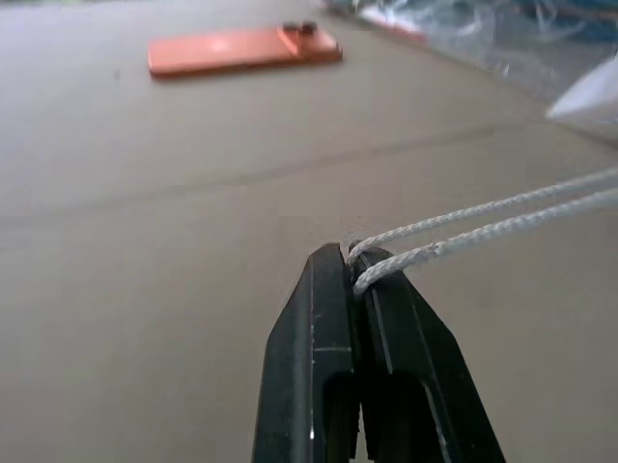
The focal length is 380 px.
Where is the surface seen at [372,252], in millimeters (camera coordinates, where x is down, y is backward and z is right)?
(4, -81, 13)

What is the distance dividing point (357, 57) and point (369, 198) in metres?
0.23

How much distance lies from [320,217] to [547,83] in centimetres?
25.0

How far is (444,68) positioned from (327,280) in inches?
13.79

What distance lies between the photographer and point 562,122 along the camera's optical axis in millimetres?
278

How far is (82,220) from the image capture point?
206mm

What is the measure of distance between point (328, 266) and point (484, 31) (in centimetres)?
35.2

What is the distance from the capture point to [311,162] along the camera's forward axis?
0.24 m

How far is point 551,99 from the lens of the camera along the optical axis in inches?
11.80

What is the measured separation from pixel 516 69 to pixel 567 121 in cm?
6.9

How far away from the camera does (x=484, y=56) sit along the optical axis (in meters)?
0.32

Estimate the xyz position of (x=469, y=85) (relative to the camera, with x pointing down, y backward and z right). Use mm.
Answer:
(-127, -327, 140)

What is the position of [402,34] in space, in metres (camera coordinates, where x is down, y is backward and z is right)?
(-0.198, -0.378, 0.094)

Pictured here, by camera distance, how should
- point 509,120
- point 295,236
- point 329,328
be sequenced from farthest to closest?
point 509,120
point 295,236
point 329,328

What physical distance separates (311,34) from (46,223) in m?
0.30

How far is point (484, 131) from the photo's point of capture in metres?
0.27

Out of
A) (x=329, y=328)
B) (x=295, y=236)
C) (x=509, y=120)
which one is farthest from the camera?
(x=509, y=120)

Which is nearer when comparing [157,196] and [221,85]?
[157,196]

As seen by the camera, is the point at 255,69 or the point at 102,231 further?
the point at 255,69

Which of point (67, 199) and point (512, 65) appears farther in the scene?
point (512, 65)

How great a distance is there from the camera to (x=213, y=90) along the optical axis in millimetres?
328

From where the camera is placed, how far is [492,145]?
0.838 feet

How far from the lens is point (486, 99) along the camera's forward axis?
1.003ft
